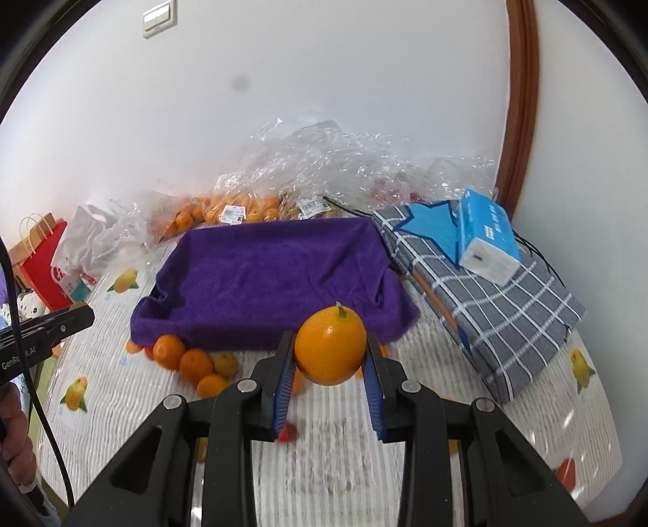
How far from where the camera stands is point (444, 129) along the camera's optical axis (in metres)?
0.446

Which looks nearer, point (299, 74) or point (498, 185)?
point (299, 74)

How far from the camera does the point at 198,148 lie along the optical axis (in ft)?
1.489

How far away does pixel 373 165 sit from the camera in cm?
46.7

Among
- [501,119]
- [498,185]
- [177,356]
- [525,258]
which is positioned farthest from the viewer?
[498,185]

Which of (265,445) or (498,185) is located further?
(498,185)

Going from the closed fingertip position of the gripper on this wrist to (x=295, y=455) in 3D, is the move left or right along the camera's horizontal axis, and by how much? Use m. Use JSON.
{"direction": "left", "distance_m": 0.032}

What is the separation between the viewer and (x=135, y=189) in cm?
49.5

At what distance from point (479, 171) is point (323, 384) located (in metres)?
0.607

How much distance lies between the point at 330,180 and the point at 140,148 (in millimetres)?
490

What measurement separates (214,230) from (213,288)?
11.7 centimetres

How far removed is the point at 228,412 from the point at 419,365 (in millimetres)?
234

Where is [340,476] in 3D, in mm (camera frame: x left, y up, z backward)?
(-10, -177, -168)

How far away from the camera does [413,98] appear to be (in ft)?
1.332

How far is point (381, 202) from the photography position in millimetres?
443

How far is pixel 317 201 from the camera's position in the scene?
1.454 ft

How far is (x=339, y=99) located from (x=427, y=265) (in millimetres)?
377

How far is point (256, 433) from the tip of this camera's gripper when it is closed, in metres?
0.070

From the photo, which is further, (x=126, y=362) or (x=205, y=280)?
(x=205, y=280)

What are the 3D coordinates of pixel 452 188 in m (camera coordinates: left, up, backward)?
(-0.263, 0.184, -0.459)

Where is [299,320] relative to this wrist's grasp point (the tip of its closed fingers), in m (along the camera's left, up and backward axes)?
(0.036, -0.017, -0.167)

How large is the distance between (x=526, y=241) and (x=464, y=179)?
0.673 ft

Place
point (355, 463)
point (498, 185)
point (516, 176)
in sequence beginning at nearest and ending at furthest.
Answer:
point (355, 463)
point (516, 176)
point (498, 185)

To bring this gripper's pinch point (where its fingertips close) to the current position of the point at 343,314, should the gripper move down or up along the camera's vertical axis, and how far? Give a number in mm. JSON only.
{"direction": "up", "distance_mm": 21}

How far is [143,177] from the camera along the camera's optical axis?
478 mm

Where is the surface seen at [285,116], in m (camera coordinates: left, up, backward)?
(0.088, 0.327, -0.431)

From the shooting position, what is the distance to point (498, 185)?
0.510 meters
